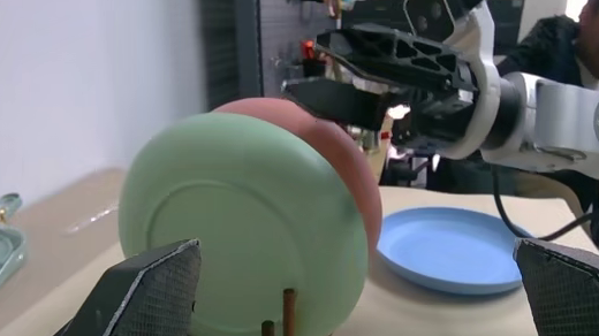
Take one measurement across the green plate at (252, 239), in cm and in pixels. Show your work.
True size ≈ 17.6 cm
Edges: (163, 132), (329, 332)
Size in pixels = √((329 - 163)² + (332 - 132)²) = 260 px
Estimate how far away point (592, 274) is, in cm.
7.3
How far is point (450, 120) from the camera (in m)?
0.278
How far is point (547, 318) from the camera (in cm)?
8.8
